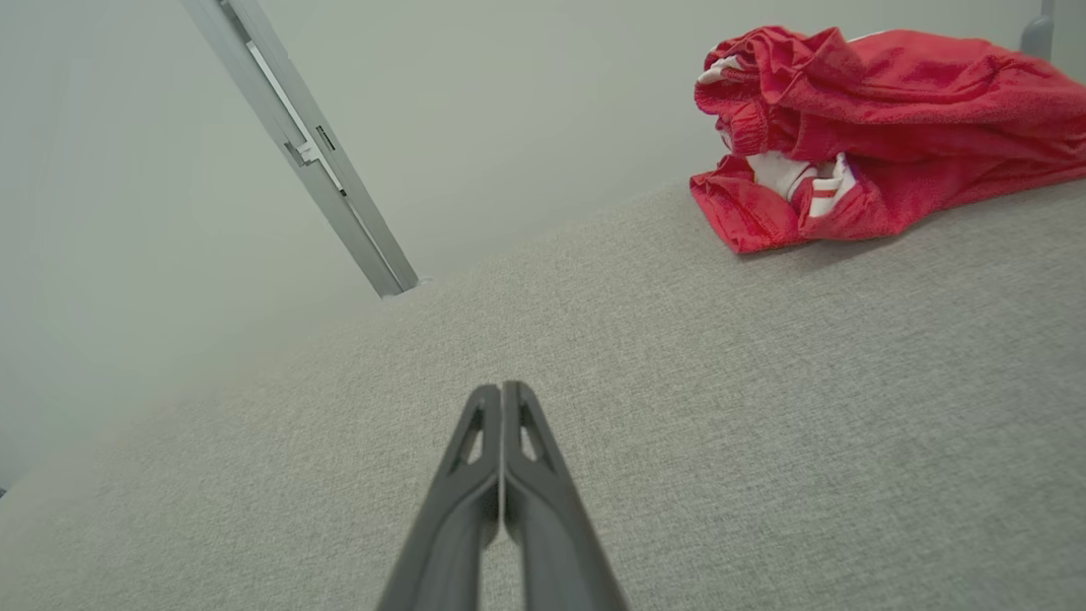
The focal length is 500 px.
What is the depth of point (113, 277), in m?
0.784
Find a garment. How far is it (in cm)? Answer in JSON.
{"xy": [897, 127], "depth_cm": 22.7}
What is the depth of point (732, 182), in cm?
30.3
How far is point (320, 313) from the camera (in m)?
0.837
